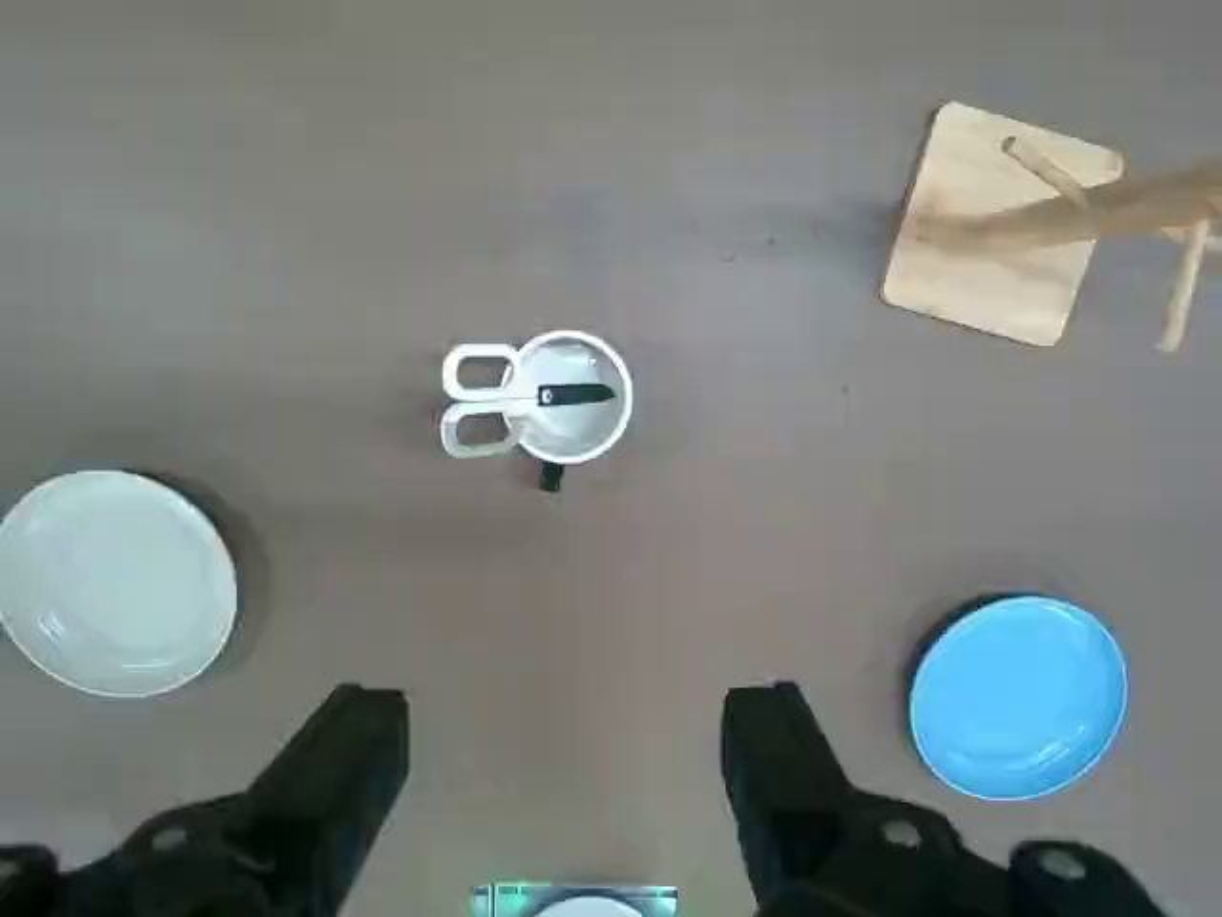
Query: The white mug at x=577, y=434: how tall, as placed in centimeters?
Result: approximately 11.7cm
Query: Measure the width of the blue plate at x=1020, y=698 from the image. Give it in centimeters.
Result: approximately 20.1cm
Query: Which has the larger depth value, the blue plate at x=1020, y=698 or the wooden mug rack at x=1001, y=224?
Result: the blue plate
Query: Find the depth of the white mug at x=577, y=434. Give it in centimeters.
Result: approximately 57.4cm
